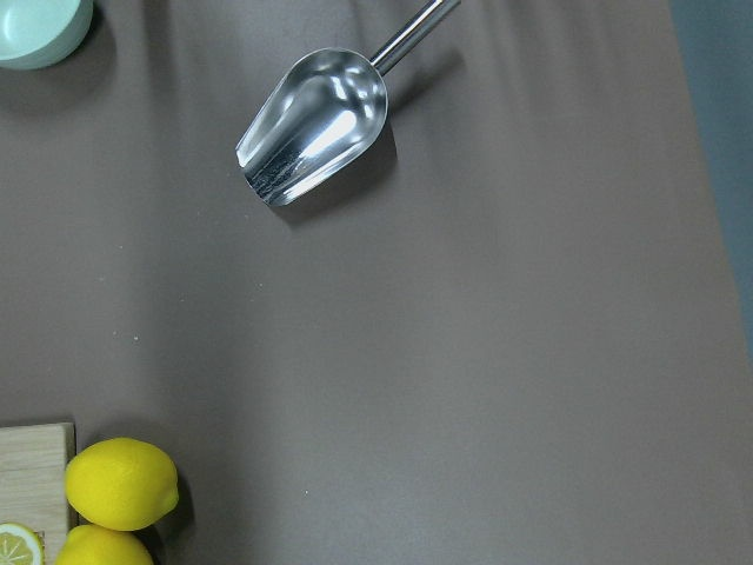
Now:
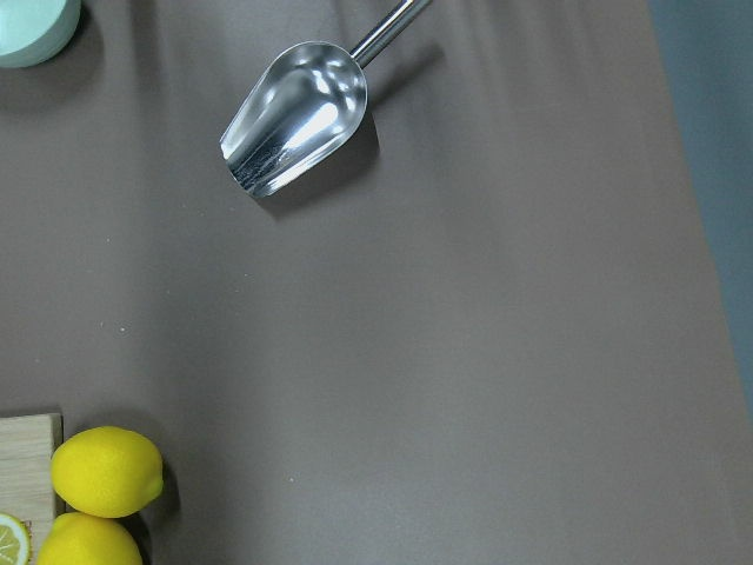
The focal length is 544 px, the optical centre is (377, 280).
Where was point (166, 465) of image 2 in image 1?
[180, 477]
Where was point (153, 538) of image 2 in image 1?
[167, 550]
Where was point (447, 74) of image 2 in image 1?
[467, 82]
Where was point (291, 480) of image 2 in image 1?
[305, 493]
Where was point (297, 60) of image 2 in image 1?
[315, 66]
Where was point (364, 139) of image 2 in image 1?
[381, 148]
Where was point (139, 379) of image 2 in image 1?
[152, 389]
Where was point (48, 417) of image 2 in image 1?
[61, 427]
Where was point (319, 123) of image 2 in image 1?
[337, 131]
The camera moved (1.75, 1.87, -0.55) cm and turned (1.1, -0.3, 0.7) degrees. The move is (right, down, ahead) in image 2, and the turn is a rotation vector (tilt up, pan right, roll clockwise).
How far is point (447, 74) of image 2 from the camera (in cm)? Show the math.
Same point in image 1: (467, 82)
Lens distortion: small
With the camera's turn undone = (467, 82) rotated by (-1.1, 0.3, -0.7) degrees = (467, 92)
Shift in x = 467 - 447 = 20 px
Pixels from centre = 467 - 377 = 90 px
Depth = (focal length * move right - pixels from centre * move ahead) / shift = (544 * 1.75 - 90 * (-0.55)) / 20 = (952 - (-49.5)) / 20 = 1001.5 / 20 = 50.1 cm
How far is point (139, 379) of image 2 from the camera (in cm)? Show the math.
Same point in image 1: (152, 389)
Lens distortion: small
With the camera's turn undone = (152, 389) rotated by (-1.1, 0.3, -0.7) degrees = (156, 402)
Shift in y = 402 - 379 = 23 px
Pixels from centre = 402 - 280 = 122 px
Depth = (focal length * move down - pixels from centre * move ahead) / shift = (544 * 1.87 - 122 * (-0.55)) / 23 = (1017.28 - (-67.1)) / 23 = 1084.38 / 23 = 47.1 cm
